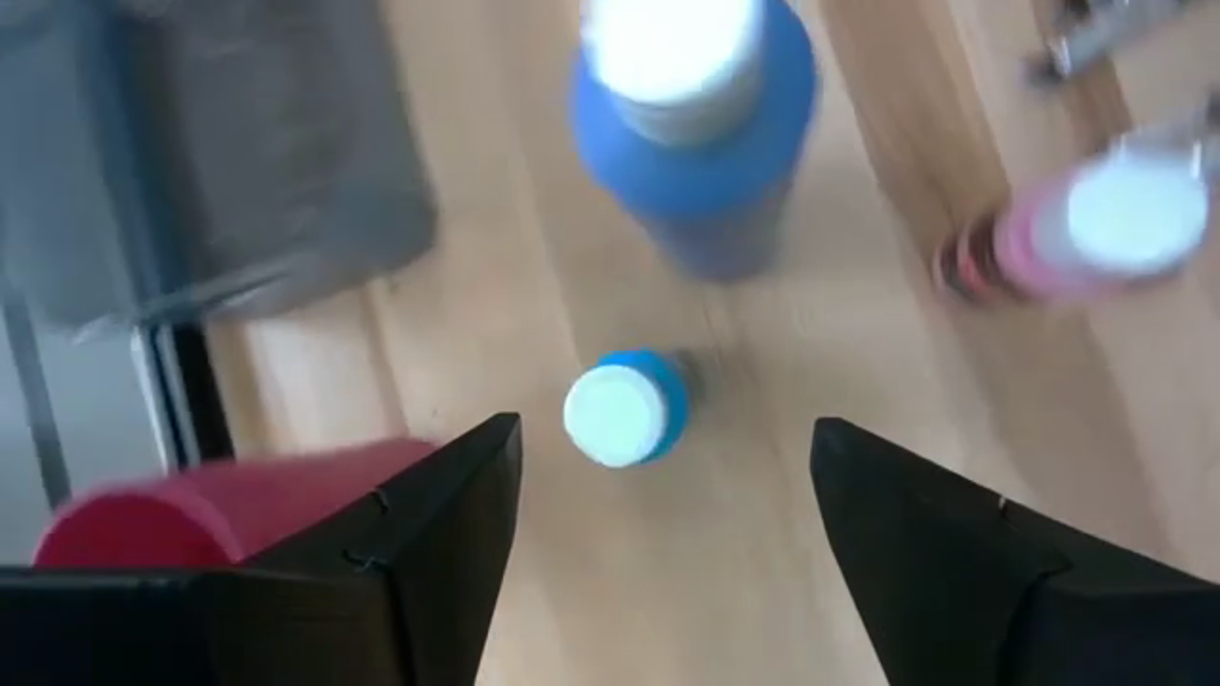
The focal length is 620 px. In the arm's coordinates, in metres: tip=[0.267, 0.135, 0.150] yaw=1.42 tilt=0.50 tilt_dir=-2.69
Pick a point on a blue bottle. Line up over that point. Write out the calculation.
Blue bottle: at (696, 67)
Where the gripper would land: (749, 417)
Offset right in the image ≈ 0.009 m, after correcting for the viewing angle (in raw pixels, the point is left of the landing spot)
Offset up in the image ≈ 0.060 m
Image right, in the arm's axes = (cos(yaw), sin(yaw)) = (cos(1.42), sin(1.42)) = (0.150, 0.989)
Image up, in the arm's axes = (-sin(yaw), cos(yaw)) = (-0.989, 0.150)
Move = offset right × image right + offset up × image up = 0.009 × (0.150, 0.989) + 0.060 × (-0.989, 0.150) = (-0.058, 0.018) m
New position = tip + move = (0.267, 0.135) + (-0.058, 0.018) = (0.209, 0.153) m
Distance to move = √((-0.058)² + 0.018²) = 0.061 m
Lined up before the move (within 0.02 m)? 0.061 ≥ 0.02, so no
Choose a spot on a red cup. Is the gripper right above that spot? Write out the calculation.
Red cup: at (201, 517)
Where the gripper would land: (749, 417)
Offset right in the image ≈ -0.123 m
Offset up in the image ≈ -0.020 m
Image right, in the arm's axes = (cos(yaw), sin(yaw)) = (cos(1.42), sin(1.42)) = (0.150, 0.989)
Image up, in the arm's axes = (-sin(yaw), cos(yaw)) = (-0.989, 0.150)
Move = offset right × image right + offset up × image up = -0.123 × (0.150, 0.989) + (-0.020) × (-0.989, 0.150) = (0.001, -0.125) m
New position = tip + move = (0.267, 0.135) + (0.001, -0.125) = (0.268, 0.010) m
Distance to move = √(0.001² + (-0.125)²) = 0.125 m
Lined up (within 0.02 m)? 0.125 ≥ 0.02, so no
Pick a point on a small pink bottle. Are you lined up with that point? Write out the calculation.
Small pink bottle: at (1102, 229)
Where the gripper would land: (749, 417)
Offset right in the image ≈ 0.088 m
Offset up in the image ≈ 0.048 m
Image right, in the arm's axes = (cos(yaw), sin(yaw)) = (cos(1.42), sin(1.42)) = (0.150, 0.989)
Image up, in the arm's axes = (-sin(yaw), cos(yaw)) = (-0.989, 0.150)
Move = offset right × image right + offset up × image up = 0.088 × (0.150, 0.989) + 0.048 × (-0.989, 0.150) = (-0.034, 0.094) m
New position = tip + move = (0.267, 0.135) + (-0.034, 0.094) = (0.233, 0.229) m
Distance to move = √((-0.034)² + 0.094²) = 0.100 m
Lined up (within 0.02 m)? 0.100 ≥ 0.02, so no
